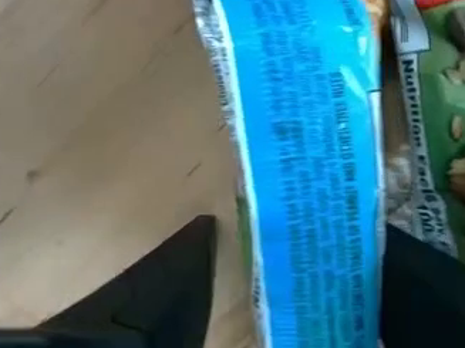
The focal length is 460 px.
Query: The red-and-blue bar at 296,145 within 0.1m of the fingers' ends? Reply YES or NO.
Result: YES
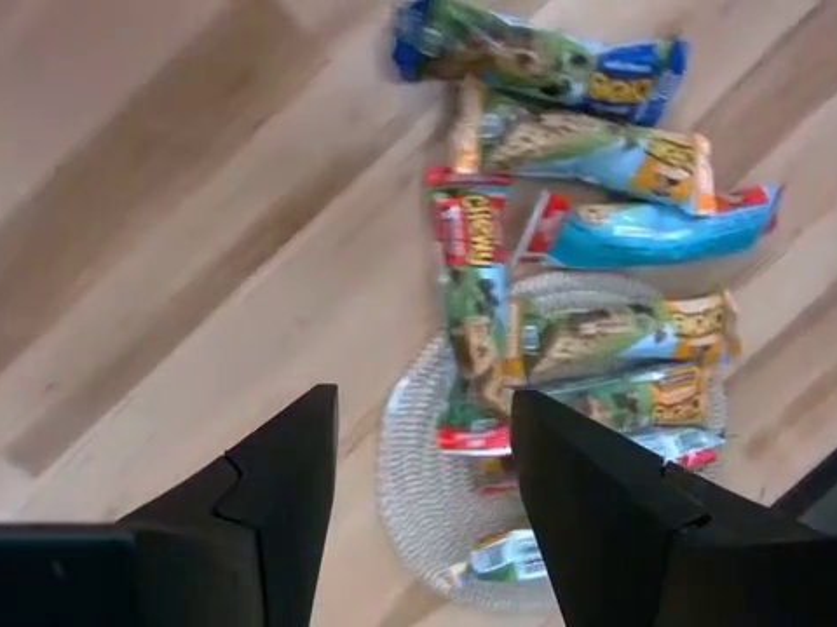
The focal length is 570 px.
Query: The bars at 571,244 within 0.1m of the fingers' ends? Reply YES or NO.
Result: NO
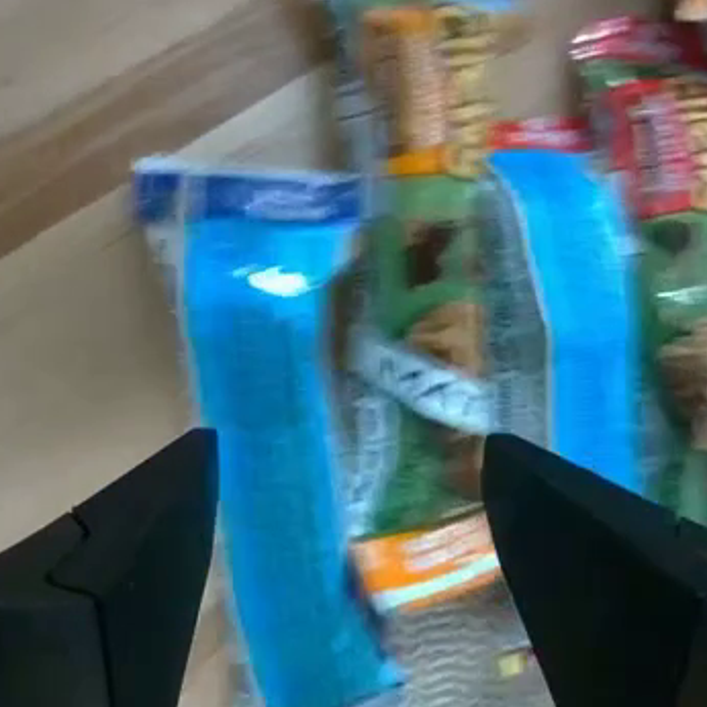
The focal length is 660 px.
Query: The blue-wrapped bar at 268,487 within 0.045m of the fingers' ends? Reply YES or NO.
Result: YES
